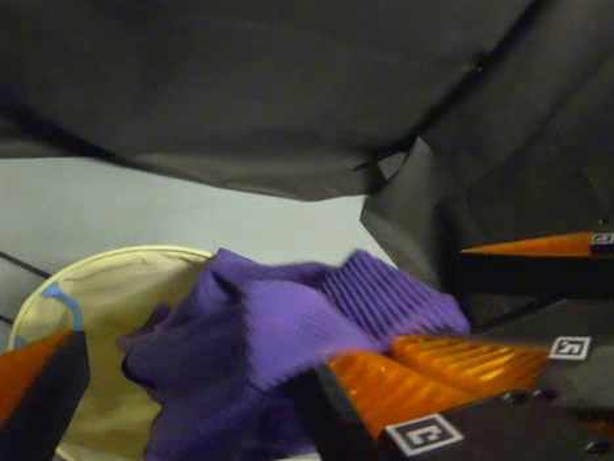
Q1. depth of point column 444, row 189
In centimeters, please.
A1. Roughly 102.9 cm from the viewpoint.

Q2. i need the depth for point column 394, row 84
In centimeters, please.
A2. Close to 80.3 cm.

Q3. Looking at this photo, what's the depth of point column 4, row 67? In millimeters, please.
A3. Depth: 519 mm.

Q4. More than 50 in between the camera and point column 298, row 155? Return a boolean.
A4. false

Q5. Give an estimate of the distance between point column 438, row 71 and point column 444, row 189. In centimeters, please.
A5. Estimated: 34.7 cm.

